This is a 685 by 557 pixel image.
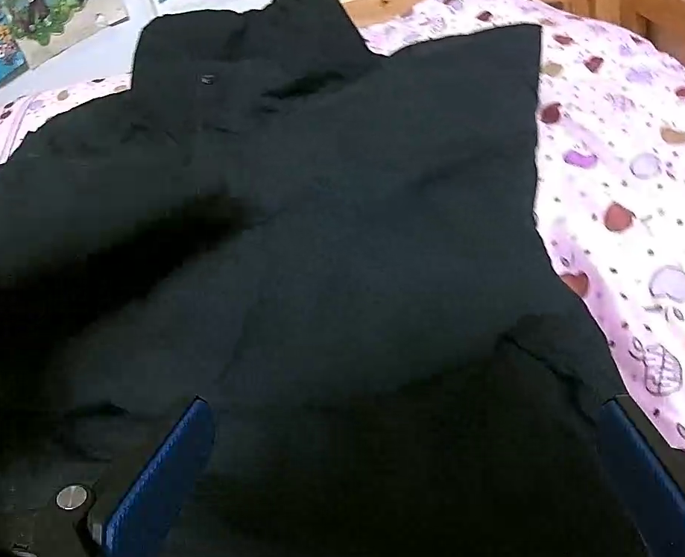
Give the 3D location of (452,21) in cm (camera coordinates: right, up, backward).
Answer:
(10.3, 25.8, -40.1)

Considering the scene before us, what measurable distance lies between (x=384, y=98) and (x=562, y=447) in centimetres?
22.3

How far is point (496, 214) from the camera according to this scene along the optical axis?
19.7 centimetres

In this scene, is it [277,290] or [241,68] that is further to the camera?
[241,68]

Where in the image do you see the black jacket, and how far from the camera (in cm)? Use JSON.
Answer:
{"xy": [367, 227], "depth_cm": 21.7}

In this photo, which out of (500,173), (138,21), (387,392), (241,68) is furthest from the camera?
(138,21)

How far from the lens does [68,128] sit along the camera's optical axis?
0.399 metres

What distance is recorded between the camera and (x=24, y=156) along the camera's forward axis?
385 millimetres

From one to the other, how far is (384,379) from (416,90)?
17.9 centimetres

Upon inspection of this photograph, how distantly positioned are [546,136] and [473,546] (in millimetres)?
221

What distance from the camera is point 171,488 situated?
0.090 meters

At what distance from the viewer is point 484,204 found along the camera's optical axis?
7.95 inches

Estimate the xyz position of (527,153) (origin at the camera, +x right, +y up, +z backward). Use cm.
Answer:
(9.1, 6.2, -21.1)

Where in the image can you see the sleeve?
[98,241]

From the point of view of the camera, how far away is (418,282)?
19.1 centimetres

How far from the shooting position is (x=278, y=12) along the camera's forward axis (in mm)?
362

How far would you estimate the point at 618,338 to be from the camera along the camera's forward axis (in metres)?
0.151

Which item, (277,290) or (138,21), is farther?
(138,21)

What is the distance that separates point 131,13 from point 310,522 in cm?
79.7
